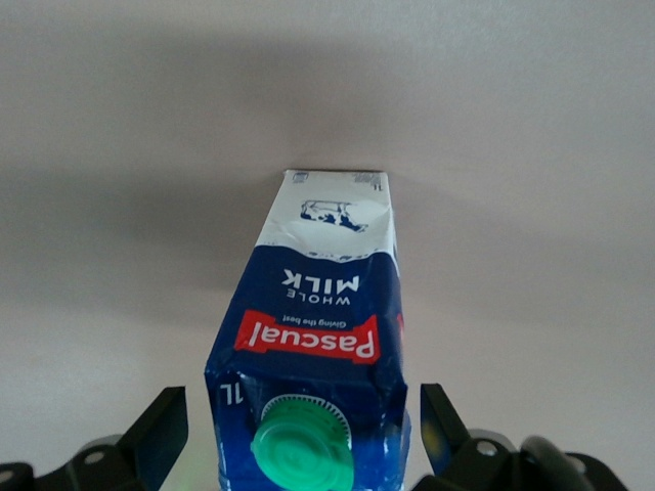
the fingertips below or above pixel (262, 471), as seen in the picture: above
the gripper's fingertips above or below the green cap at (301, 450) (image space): above
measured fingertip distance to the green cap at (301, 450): 38 mm
